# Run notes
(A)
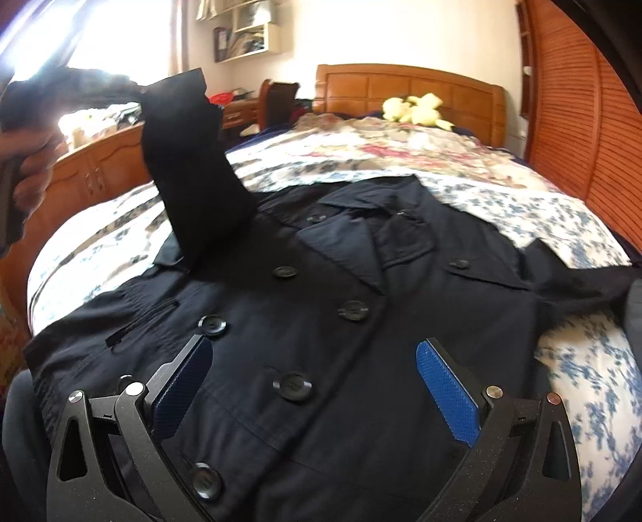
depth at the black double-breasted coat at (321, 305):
0.224 meters
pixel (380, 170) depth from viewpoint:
0.619 meters
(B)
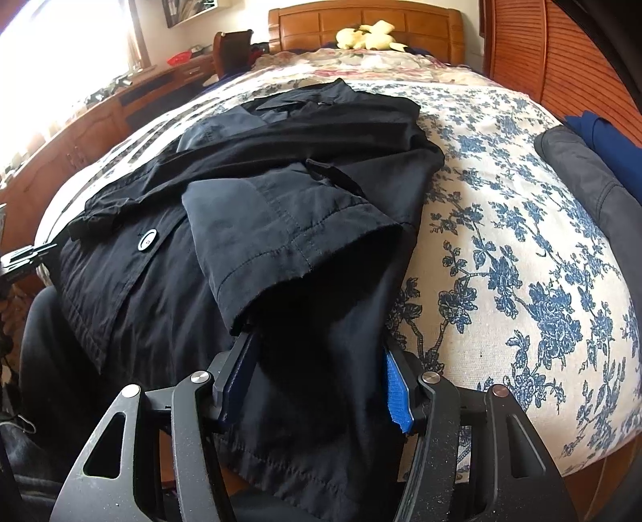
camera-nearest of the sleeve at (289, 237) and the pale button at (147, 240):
the sleeve
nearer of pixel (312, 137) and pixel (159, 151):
pixel (312, 137)
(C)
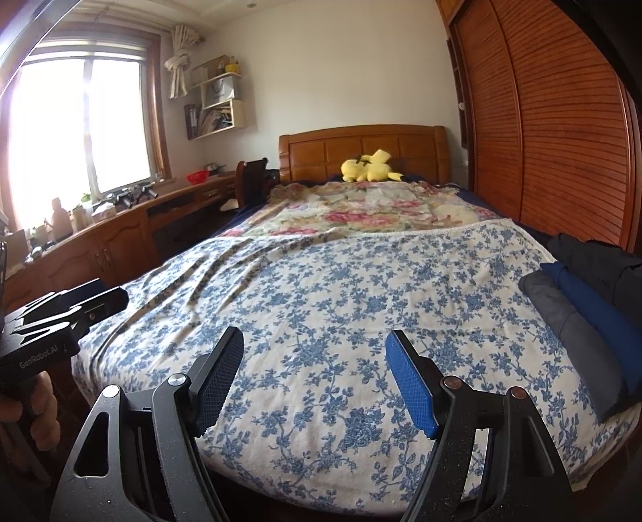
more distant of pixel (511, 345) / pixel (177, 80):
pixel (177, 80)
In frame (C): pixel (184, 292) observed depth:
0.657 meters
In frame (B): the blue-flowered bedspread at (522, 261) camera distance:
0.135 meters
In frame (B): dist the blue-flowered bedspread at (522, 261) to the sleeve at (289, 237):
0.167 meters
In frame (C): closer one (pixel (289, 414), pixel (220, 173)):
pixel (289, 414)
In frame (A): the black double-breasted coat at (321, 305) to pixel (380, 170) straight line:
0.524 meters
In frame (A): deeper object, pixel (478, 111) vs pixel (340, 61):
pixel (340, 61)
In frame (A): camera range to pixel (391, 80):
1.329 meters
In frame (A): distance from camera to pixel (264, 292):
0.239 meters
